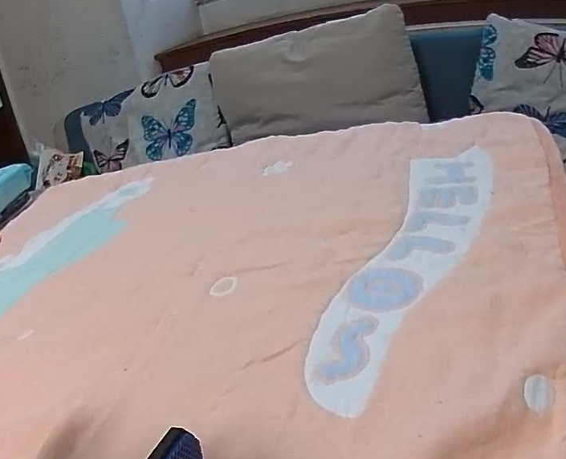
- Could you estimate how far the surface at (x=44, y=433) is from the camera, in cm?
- 32.1 cm
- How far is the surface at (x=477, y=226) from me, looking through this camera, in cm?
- 40.4 cm
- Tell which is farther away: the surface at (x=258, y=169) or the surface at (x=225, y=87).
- the surface at (x=225, y=87)
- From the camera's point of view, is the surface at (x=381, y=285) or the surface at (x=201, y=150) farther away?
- the surface at (x=201, y=150)
